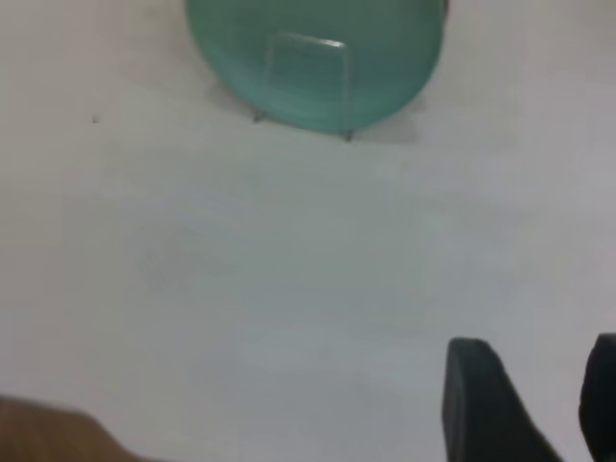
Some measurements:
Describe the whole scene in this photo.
A pale, plain surface fills most of the view, with a green round plate-like object at the top held by a thin wire stand. Dark gripper fingers reach in at the bottom right, and a brown object is partly visible in the bottom left corner. The picture is somewhat blurry.
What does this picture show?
It shows a green plate-like object on a wire stand on a pale surface, with black gripper fingers at the lower right and part of something brown at the lower left.
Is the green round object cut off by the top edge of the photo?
Yes, its upper part is out of view.
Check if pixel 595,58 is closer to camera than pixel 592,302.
nope
